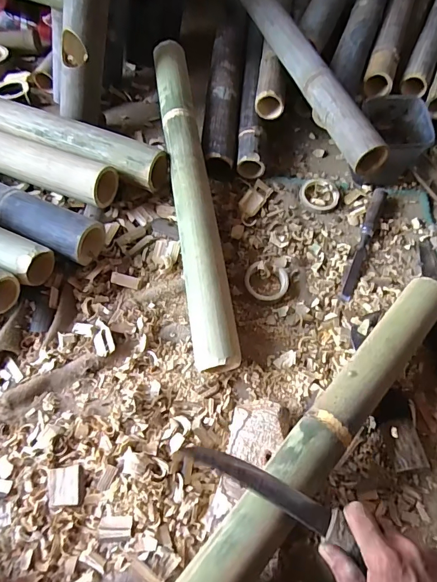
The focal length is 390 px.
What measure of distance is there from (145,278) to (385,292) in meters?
0.401

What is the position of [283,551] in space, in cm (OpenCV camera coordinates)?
(8.2, 32.6, 49.4)

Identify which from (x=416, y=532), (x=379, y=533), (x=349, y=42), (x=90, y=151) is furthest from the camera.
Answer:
(x=349, y=42)

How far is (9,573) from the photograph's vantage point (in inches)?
18.65

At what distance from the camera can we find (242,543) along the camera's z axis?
15.28 inches

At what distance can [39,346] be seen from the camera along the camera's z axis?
60.5 cm

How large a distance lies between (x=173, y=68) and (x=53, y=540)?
788mm

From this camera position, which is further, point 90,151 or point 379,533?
point 90,151

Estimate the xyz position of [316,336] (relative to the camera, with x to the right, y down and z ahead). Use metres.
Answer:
(0.153, 0.072, 0.621)

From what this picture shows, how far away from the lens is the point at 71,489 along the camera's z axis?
50.8 centimetres

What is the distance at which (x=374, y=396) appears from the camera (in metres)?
0.502

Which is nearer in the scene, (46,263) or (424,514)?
(424,514)

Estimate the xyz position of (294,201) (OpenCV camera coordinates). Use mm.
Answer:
(142, -167, 735)

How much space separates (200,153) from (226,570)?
60.2cm

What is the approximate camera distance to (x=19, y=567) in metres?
0.474

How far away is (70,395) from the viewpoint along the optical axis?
0.576 meters

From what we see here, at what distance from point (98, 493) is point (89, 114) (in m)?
0.666

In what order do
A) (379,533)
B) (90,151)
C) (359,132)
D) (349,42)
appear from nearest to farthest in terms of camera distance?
(379,533), (359,132), (90,151), (349,42)

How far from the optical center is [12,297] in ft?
1.944

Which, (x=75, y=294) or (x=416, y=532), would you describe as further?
(x=75, y=294)

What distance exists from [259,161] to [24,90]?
539mm

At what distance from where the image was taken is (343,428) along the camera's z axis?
1.538ft

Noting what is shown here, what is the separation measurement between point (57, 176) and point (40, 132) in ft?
0.409
